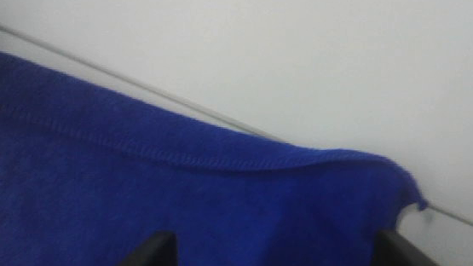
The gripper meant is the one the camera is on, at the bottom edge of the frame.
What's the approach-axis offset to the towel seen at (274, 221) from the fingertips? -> 6.2cm
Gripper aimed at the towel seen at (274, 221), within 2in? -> yes
